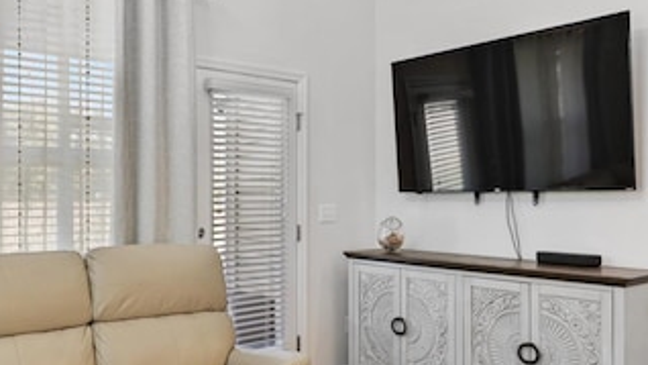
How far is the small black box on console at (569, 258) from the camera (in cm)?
334.7
